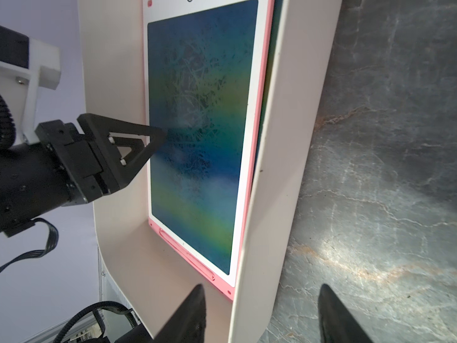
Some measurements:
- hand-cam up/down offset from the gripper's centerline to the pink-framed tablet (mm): up: 110
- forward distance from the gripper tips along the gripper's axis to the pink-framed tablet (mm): 150
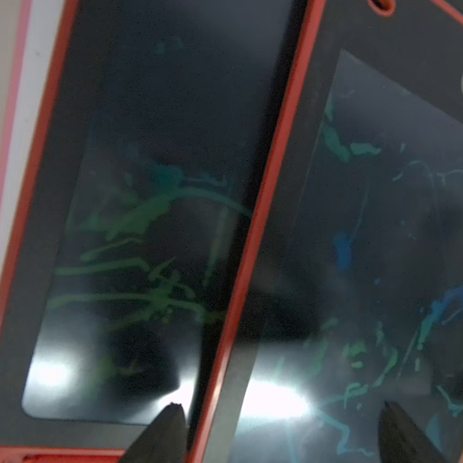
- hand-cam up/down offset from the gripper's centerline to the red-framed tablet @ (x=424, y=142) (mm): up: 69
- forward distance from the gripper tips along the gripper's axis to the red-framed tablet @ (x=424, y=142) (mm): 58
